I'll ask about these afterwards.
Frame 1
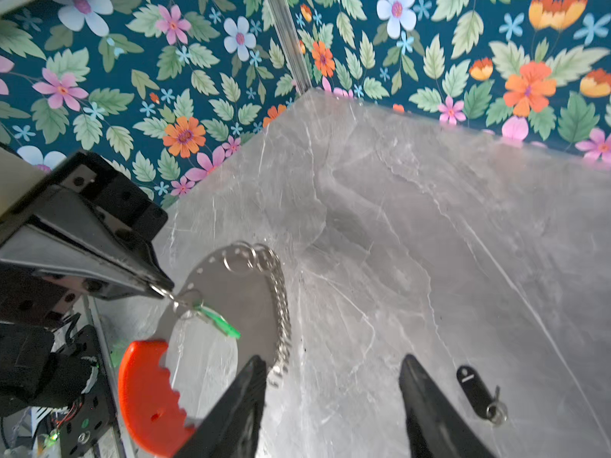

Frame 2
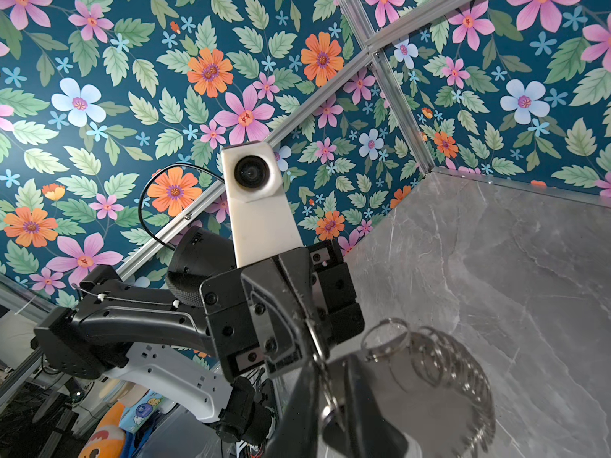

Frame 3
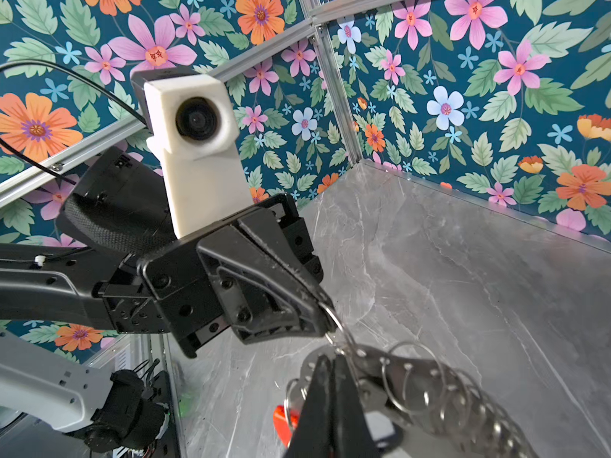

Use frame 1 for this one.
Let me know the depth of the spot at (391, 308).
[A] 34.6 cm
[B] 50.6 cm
[A]

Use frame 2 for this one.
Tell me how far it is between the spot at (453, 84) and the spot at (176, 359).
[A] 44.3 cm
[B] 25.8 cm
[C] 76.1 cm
[C]

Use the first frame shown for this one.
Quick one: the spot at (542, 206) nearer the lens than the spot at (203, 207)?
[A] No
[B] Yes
[B]

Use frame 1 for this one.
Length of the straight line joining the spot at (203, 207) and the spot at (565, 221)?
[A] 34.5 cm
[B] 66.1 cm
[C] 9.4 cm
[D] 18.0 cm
[B]

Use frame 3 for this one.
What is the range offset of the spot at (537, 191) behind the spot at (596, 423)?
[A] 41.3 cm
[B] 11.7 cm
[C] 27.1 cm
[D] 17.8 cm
[D]

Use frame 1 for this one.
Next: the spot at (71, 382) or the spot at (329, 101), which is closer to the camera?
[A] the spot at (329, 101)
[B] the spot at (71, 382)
[B]

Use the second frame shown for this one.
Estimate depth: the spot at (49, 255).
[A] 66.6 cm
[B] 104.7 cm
[A]

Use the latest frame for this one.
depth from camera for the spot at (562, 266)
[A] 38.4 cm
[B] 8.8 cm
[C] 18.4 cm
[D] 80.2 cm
[A]

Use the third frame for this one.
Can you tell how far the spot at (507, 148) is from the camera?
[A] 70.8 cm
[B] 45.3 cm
[B]

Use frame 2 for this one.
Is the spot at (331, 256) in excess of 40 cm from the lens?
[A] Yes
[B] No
[B]

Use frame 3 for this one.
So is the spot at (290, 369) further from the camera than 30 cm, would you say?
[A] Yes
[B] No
[A]

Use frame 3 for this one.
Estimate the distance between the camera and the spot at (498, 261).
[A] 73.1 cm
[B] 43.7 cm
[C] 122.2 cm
[B]

